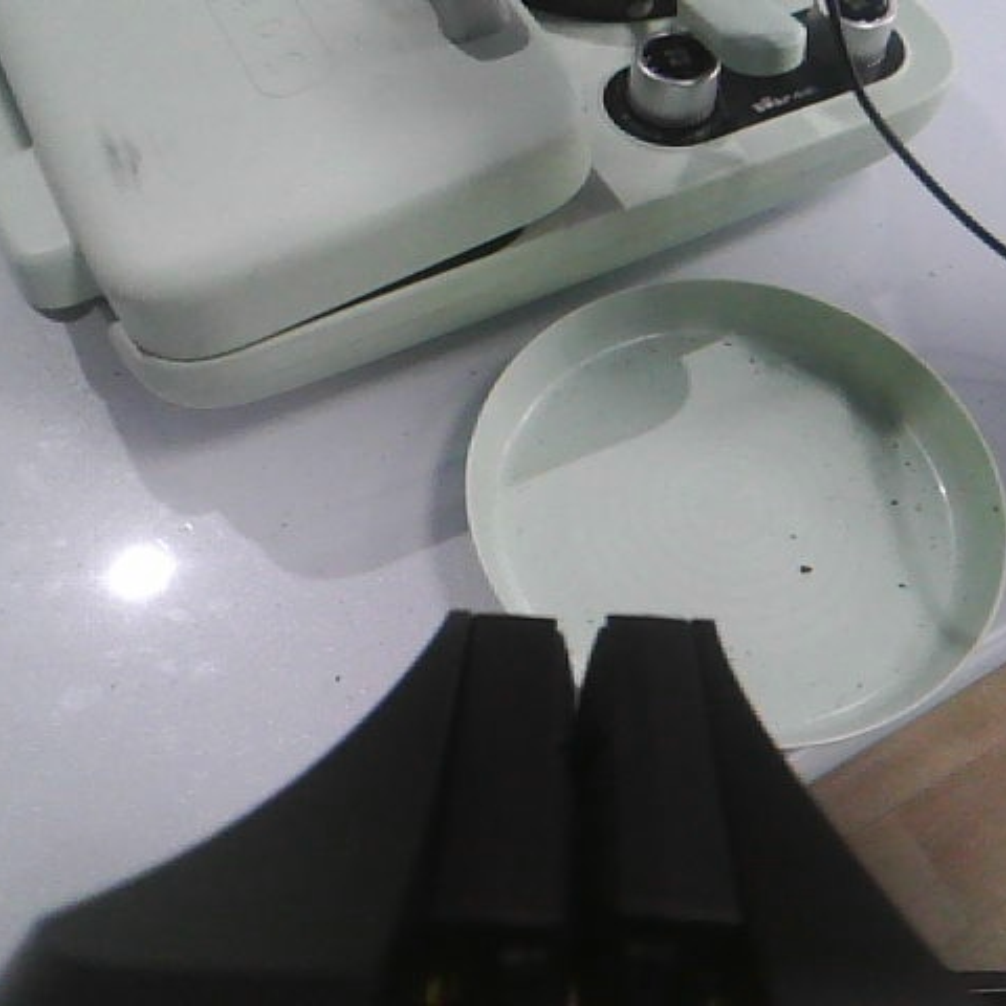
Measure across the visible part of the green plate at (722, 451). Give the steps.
Physical span ≈ 18.4 cm
Edge pixels: (487, 403), (998, 598)
Span in pixels = √((998 - 487)² + (598 - 403)²) = 547 px
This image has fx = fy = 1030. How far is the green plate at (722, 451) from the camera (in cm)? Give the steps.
Depth = focal length · physical span / span in pixels = 1030 · 18.4 / 547 = 34.6 cm
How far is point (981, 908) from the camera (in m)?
1.032
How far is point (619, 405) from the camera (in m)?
0.386
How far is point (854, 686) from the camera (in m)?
0.332
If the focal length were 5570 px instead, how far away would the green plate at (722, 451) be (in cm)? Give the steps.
Depth = focal length · physical span / span in pixels = 5570 · 18.4 / 547 = 187.4 cm
